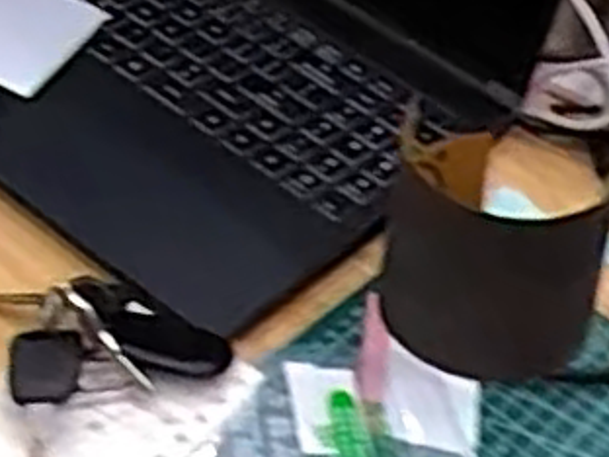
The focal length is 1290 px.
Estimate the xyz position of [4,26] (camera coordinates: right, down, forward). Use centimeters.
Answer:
(-14.2, -9.5, 61.2)

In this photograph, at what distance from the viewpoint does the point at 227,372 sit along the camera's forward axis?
0.49 m

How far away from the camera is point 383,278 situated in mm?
571

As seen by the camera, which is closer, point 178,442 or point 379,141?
point 178,442

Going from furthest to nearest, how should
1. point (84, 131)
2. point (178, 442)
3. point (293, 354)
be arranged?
point (84, 131) → point (293, 354) → point (178, 442)

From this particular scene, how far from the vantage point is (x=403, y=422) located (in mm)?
509

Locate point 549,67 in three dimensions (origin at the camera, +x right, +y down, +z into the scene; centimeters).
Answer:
(12.8, -8.4, 68.7)

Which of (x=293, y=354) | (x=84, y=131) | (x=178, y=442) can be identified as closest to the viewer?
(x=178, y=442)

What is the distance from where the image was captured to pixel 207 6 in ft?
2.17

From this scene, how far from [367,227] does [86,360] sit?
0.516ft

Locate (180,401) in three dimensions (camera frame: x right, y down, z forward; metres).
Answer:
(-0.047, 0.065, 0.483)

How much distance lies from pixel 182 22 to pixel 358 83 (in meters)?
0.09

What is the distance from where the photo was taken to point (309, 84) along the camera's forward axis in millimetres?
641

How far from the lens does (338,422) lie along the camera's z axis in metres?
0.50

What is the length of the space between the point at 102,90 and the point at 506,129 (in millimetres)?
203

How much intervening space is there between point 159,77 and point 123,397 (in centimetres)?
19.3

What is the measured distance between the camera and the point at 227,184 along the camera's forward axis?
0.58 m

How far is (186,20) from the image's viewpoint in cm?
65.4

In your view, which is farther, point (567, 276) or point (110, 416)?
point (567, 276)

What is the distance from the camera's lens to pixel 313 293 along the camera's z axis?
1.820ft

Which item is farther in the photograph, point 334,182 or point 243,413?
point 334,182

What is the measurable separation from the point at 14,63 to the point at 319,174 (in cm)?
14.9

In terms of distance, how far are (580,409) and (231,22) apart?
26.4cm
